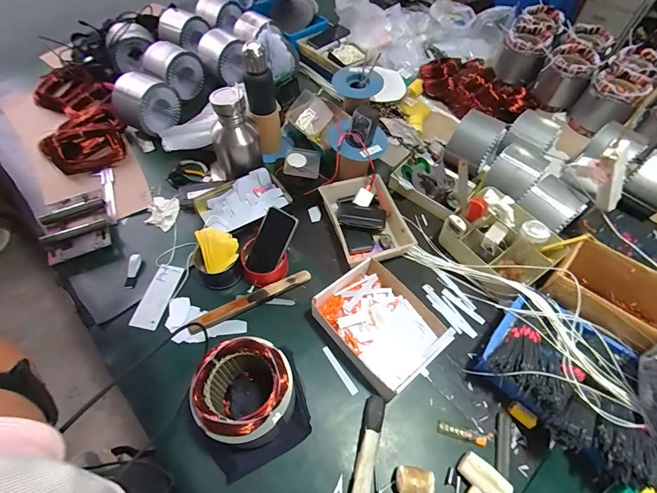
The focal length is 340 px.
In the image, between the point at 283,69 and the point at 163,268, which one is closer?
the point at 163,268

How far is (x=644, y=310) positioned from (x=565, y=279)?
0.780ft

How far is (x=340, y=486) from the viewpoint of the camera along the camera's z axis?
60.1 centimetres

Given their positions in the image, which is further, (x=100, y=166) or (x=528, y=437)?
(x=100, y=166)

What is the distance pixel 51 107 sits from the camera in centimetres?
113.7

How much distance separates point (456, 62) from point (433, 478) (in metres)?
1.287

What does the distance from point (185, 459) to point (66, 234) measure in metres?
0.579

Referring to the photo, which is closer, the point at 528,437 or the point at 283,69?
the point at 528,437

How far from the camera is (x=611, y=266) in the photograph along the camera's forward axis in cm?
71.3

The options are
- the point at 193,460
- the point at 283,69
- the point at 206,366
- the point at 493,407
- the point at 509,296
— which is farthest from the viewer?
the point at 283,69

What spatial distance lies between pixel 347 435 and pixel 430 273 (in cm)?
40.6

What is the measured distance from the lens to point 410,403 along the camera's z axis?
676mm

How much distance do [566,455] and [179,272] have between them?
87.4cm

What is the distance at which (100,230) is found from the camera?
32.78 inches

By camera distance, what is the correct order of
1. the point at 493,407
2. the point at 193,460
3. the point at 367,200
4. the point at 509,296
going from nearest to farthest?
the point at 193,460 → the point at 493,407 → the point at 509,296 → the point at 367,200

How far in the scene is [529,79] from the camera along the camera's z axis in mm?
1248

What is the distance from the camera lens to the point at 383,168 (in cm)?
99.7

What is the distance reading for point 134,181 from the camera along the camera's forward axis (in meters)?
0.953

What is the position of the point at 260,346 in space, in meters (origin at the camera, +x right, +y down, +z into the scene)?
(-0.113, 0.166, 0.570)

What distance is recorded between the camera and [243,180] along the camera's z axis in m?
0.889

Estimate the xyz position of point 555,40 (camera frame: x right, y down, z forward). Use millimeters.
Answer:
(778, -705, 1175)

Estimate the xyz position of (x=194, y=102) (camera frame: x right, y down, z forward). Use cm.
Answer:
(-43.5, -46.8, 111.9)

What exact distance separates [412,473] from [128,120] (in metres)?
1.120
